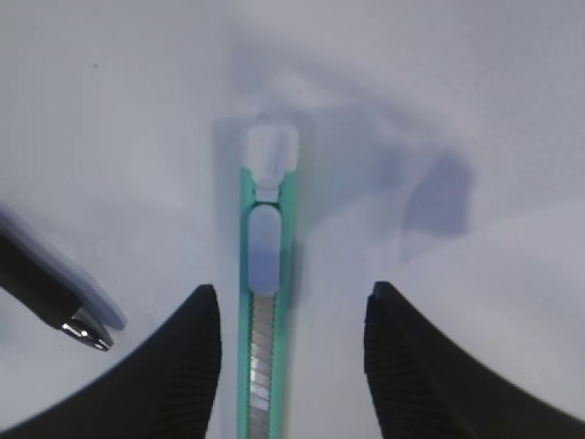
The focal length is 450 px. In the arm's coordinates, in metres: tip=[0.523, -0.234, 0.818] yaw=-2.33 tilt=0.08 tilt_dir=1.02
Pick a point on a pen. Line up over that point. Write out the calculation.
Pen: pixel (29, 278)
Where the gripper would land: (292, 267)
Gap right in the image ≈ -0.081 m
Gap up in the image ≈ -0.006 m
Image right, in the arm's axes = (cos(yaw), sin(yaw)) = (cos(-2.33), sin(-2.33)) = (-0.688, -0.725)
Image up, in the arm's axes = (-sin(yaw), cos(yaw)) = (0.725, -0.688)
Move = gap right * image right + gap up * image up = -0.081 * (-0.688, -0.725) + (-0.006) * (0.725, -0.688) = (0.051, 0.063) m
Goal = tip + move = (0.523, -0.234) + (0.051, 0.063) = (0.574, -0.171) m
Length of the move = sqrt(0.051^2 + 0.063^2) = 0.081 m
Lined up before moving (within 0.02 m)? 0.081 >= 0.02, so no
